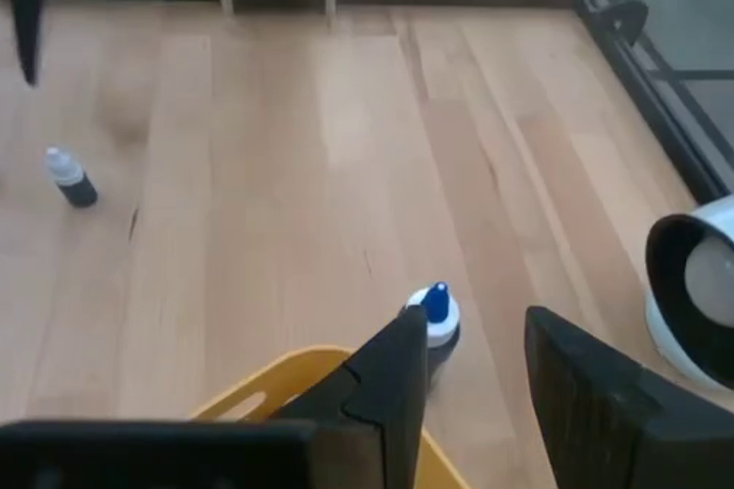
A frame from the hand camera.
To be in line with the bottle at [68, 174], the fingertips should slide 10.2in to the left.
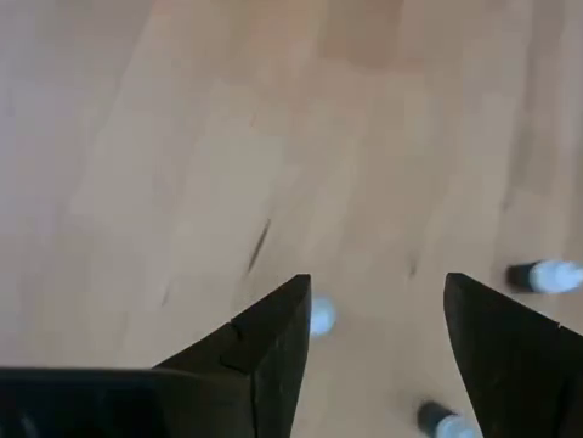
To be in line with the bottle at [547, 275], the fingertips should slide 4.1in to the right.
